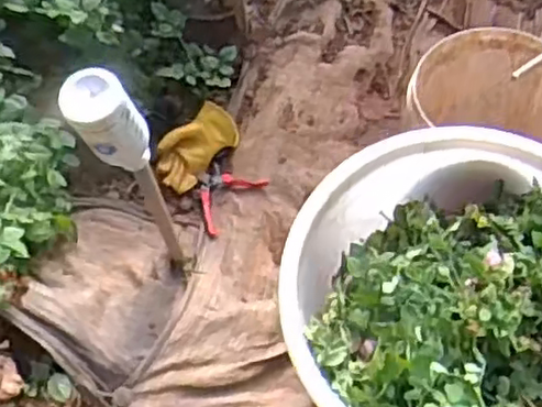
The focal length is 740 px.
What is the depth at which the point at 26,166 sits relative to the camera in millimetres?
1248

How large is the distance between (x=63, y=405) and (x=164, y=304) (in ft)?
0.79

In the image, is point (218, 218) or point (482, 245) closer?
point (482, 245)

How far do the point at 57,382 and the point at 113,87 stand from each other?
508 millimetres

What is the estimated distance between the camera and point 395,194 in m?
1.26

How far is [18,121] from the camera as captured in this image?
1352mm

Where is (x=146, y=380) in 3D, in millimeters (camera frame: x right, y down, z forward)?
(-199, 286, 1203)

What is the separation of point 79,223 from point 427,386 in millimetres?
745

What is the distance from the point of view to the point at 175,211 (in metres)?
1.46

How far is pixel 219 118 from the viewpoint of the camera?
1542 millimetres

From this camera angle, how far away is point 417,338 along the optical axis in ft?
3.42

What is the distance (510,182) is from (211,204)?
58.4 cm

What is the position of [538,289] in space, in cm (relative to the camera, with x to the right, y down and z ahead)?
(37.9, 12.2, 102.1)

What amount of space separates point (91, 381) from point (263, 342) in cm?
30.9

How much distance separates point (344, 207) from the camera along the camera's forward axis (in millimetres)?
1208

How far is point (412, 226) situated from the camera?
1.20m

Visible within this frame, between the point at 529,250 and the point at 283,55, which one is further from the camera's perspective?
the point at 283,55

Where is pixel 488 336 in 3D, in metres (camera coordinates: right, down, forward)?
(0.310, 0.189, 1.027)

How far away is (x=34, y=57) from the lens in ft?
4.82

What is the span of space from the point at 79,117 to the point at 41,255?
533 millimetres
